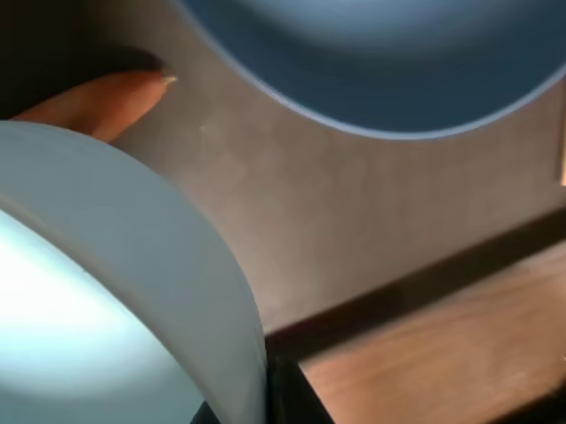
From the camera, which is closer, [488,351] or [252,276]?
[252,276]

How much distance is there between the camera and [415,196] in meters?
0.226

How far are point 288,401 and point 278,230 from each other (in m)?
0.129

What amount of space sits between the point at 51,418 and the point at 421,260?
0.179m

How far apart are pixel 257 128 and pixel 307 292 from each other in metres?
0.082

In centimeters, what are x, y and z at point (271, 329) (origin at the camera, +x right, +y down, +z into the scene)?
(-0.6, 5.4, 21.5)

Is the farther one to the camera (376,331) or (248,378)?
(376,331)

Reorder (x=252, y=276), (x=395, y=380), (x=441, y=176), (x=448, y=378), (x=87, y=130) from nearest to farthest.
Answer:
(x=87, y=130), (x=252, y=276), (x=441, y=176), (x=395, y=380), (x=448, y=378)

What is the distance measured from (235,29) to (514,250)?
0.671 feet

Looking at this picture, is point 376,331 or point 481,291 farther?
point 481,291

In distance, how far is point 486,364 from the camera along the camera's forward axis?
0.996 feet

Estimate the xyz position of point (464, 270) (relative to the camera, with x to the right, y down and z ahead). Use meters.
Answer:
(0.097, 0.032, 0.256)

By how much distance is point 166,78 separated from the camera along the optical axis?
5.89 inches

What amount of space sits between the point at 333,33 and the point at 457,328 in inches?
7.49

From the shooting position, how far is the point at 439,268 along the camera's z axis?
0.817ft

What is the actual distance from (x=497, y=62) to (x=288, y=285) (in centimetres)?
12.0

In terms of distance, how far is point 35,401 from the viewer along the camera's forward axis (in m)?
0.140

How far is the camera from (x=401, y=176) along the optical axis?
218 mm

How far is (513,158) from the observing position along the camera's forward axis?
0.246m

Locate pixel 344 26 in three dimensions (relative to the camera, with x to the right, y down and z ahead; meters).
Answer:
(0.023, -0.068, 0.174)

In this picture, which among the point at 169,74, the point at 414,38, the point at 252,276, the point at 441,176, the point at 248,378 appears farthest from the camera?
the point at 441,176

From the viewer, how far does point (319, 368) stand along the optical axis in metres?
0.239

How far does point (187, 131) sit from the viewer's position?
167 mm
